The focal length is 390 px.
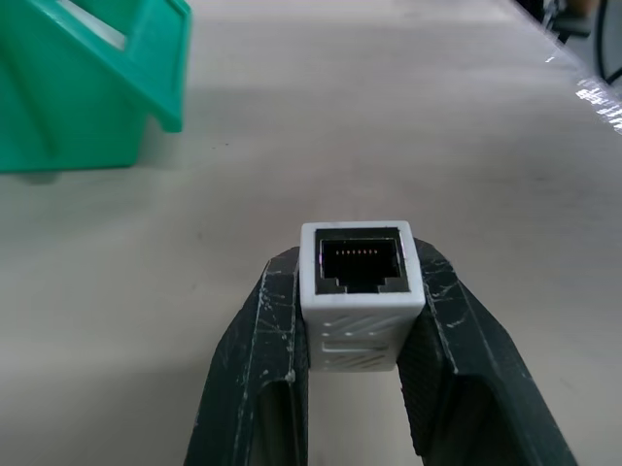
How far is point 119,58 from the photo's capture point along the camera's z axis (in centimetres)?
13.1

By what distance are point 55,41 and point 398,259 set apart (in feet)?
0.411

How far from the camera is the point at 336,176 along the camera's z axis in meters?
0.165

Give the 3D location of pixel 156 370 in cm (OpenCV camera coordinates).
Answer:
(-4.1, 3.6, 10.2)

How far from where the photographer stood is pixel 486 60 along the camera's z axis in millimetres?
259

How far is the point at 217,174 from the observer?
0.163 meters

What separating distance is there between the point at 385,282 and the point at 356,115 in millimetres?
148

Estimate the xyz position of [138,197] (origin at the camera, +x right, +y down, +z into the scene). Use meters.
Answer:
(-0.068, -0.014, 0.151)

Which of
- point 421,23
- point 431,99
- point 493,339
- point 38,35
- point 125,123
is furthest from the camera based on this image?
point 421,23

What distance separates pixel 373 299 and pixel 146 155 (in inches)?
5.54

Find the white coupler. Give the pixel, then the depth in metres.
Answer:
(360,296), 0.067 metres

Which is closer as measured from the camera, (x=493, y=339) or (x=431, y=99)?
(x=493, y=339)

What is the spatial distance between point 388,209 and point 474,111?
0.332ft

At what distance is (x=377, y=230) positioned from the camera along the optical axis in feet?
0.256

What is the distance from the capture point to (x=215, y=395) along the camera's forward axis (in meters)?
0.057

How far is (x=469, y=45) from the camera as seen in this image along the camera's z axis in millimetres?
276

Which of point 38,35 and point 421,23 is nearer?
point 38,35

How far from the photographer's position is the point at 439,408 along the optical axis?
61 mm
